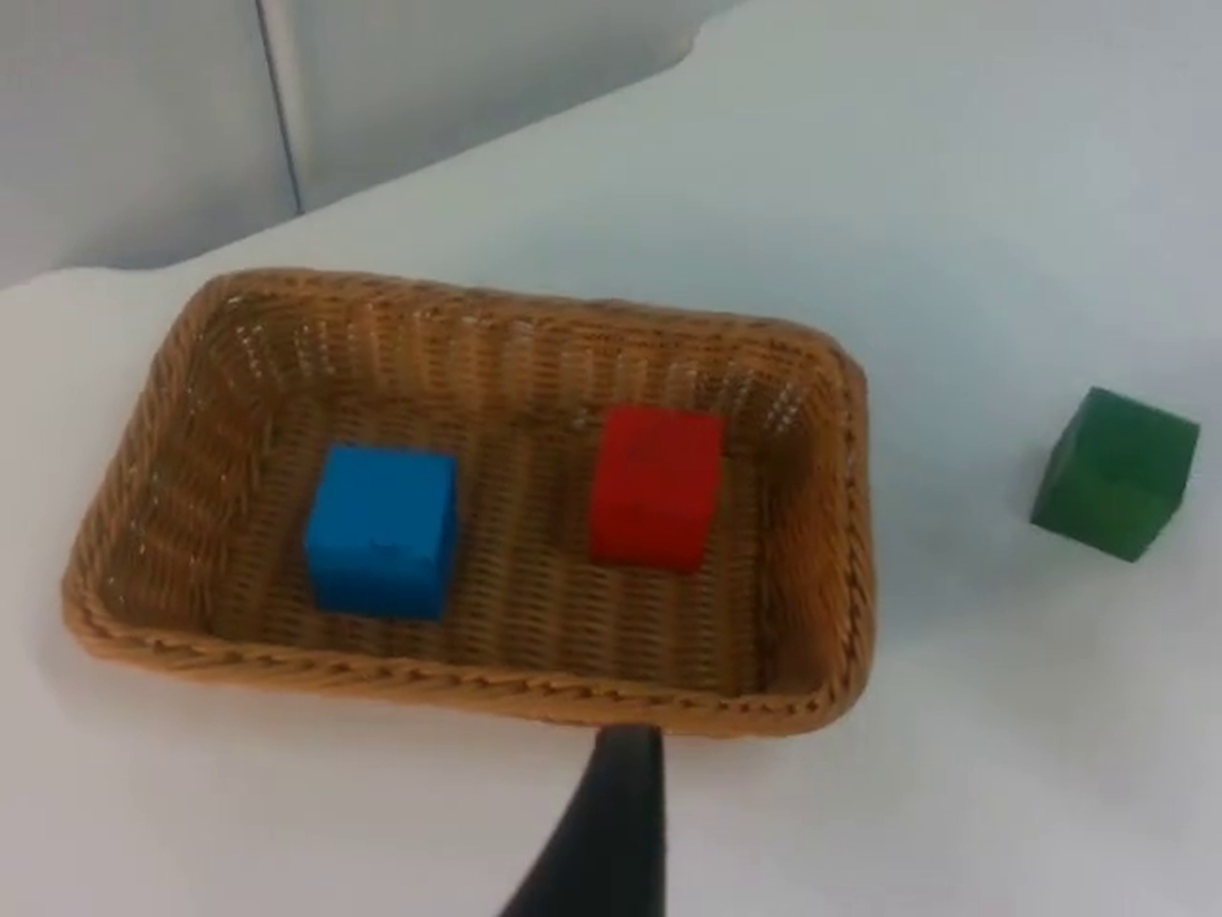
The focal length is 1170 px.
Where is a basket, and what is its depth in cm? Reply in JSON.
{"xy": [277, 363], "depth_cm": 53.0}
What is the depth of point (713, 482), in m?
0.466
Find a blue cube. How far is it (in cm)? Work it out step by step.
Pixel: (384, 526)
Edges: (371, 613), (391, 450)
Apparent span = sqrt((391 - 371)^2 + (613 - 450)^2) = 164 px
Physical span: about 6.7 cm
Distance = focal length * physical span / apparent span = 1170 * 6.7 / 164 = 47.8 cm
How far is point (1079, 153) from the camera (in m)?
0.705
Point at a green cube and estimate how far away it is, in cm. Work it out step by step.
Pixel: (1114, 486)
Edges: (1090, 544), (1144, 405)
Apparent span = sqrt((1144 - 1090)^2 + (544 - 405)^2) = 149 px
Physical span: about 6.6 cm
Distance = focal length * physical span / apparent span = 1170 * 6.6 / 149 = 51.8 cm
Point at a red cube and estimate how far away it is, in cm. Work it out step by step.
Pixel: (659, 457)
Edges: (646, 564), (665, 410)
Apparent span = sqrt((665 - 646)^2 + (564 - 410)^2) = 155 px
Physical span: about 6.5 cm
Distance = focal length * physical span / apparent span = 1170 * 6.5 / 155 = 49.1 cm
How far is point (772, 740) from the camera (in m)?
0.472
